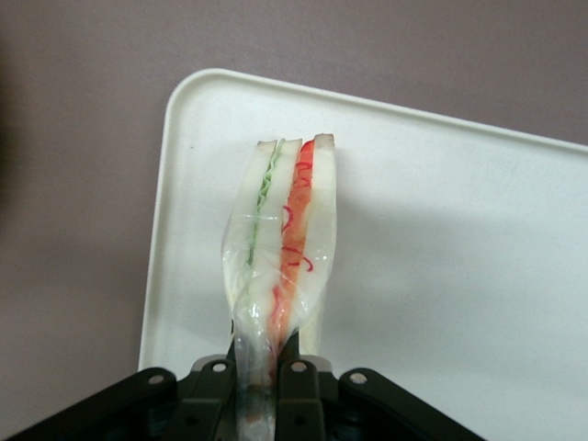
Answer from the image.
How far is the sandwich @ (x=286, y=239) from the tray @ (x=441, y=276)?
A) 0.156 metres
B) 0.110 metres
A
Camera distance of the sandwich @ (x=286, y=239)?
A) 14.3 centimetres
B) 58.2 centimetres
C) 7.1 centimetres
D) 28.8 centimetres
A
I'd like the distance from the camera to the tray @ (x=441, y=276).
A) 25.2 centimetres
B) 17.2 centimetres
A
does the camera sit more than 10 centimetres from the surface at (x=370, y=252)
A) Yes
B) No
A
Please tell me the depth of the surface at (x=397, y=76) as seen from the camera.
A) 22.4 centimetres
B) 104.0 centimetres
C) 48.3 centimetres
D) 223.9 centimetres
A
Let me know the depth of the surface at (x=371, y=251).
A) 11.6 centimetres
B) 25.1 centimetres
B
